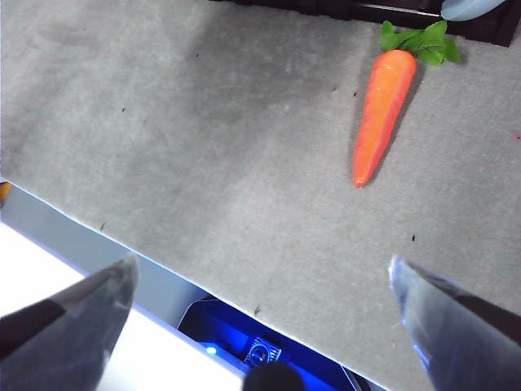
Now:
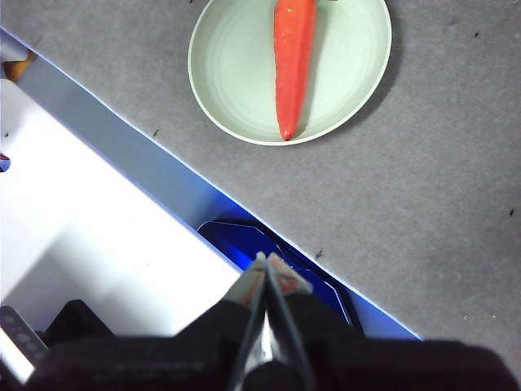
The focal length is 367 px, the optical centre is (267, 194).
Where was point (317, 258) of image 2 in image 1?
[256, 314]
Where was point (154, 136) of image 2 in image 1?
[101, 230]
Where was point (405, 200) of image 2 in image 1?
[322, 244]
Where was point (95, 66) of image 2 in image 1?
[47, 178]
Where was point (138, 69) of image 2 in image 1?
[83, 174]
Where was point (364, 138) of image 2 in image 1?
[279, 196]
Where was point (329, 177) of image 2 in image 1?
[256, 236]
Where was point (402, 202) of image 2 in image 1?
[320, 246]
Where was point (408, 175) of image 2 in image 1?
[321, 221]
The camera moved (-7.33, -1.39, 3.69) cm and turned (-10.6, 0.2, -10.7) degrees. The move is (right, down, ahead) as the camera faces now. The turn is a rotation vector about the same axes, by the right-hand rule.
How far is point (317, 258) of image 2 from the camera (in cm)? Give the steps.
In image 1: (256, 314)
Lens distortion: small
Corrected for the turn = (256, 314) rotated by (10.6, -0.2, 10.7) degrees = (240, 239)
Disparity in x = 240 − 317 = -77 px
Pixels from centre = 240 − 267 = -27 px
Depth = (focal length × move right − pixels from centre × move ahead) ÷ disparity = (367 × (-7.33) − (-27) × 3.69) ÷ (-77) = (-2690.11 − (-99.63)) ÷ (-77) = -2590.48 ÷ (-77) = 33.6 cm
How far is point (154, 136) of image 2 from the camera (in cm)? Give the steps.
In image 1: (101, 230)
Lens distortion: small
Corrected for the turn = (101, 230) rotated by (10.6, -0.2, 10.7) degrees = (101, 130)
Disparity in x = 101 − 154 = -53 px
Pixels from centre = 101 − 267 = -166 px
Depth = (focal length × move right − pixels from centre × move ahead) ÷ disparity = (367 × (-7.33) − (-166) × 3.69) ÷ (-53) = (-2690.11 − (-612.54)) ÷ (-53) = -2077.57 ÷ (-53) = 39.2 cm
